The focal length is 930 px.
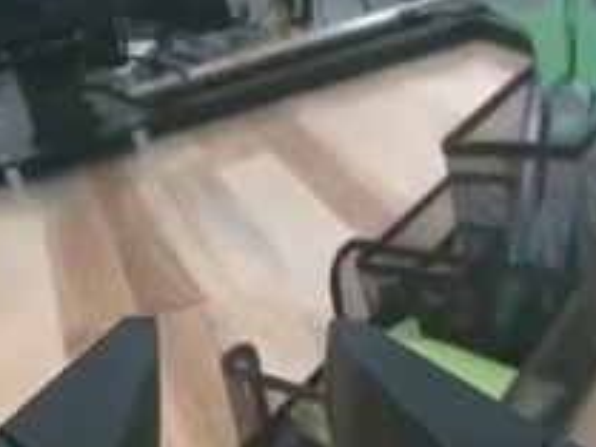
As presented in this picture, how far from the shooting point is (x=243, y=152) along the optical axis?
696 mm

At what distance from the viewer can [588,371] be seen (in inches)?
15.33

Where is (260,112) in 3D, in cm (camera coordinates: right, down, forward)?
(-3.3, -9.3, 77.1)

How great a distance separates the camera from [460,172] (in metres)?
0.396

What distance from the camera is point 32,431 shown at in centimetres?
7.2

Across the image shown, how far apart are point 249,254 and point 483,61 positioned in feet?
1.069

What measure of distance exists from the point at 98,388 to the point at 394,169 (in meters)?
0.543

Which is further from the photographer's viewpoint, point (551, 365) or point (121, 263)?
point (121, 263)

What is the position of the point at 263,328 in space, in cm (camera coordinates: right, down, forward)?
(-1.9, 5.3, 47.3)

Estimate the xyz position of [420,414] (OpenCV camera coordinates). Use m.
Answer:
(0.010, 0.016, 0.081)

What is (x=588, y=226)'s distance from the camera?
37.5 centimetres

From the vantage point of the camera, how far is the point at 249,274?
525mm

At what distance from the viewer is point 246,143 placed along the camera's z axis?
2.342 feet

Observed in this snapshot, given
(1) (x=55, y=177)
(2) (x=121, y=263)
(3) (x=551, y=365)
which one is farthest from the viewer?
(1) (x=55, y=177)

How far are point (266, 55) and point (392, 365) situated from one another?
0.785m

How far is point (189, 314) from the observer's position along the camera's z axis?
0.497 meters

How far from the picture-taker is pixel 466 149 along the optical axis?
38.9cm

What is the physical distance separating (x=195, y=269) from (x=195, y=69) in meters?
0.348

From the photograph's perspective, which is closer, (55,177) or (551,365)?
(551,365)

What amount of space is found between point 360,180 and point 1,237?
254 millimetres

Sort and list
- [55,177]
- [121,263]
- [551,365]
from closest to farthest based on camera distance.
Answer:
[551,365] < [121,263] < [55,177]

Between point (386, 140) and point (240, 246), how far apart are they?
6.29 inches
